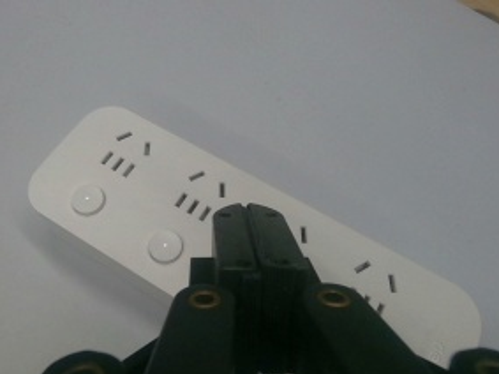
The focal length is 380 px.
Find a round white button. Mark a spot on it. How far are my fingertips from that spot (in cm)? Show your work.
Where the fingertips would meet: at (232, 233), depth: about 11.2 cm
Round white button: at (166, 244), depth: about 16.3 cm
Forward = object depth - fingertip depth = 16.3 - 11.2 = 5.1 cm
Right of the fingertips: about -2.4 cm
Down from the fingertips: about 0.7 cm
Total distance = sqrt(forward^2 + right^2 + down^2) = sqrt(5.1^2 + (-2.4)^2 + 0.7^2) = 5.7 cm
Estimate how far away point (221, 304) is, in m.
0.07
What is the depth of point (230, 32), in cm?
25.9
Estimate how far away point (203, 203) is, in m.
0.17
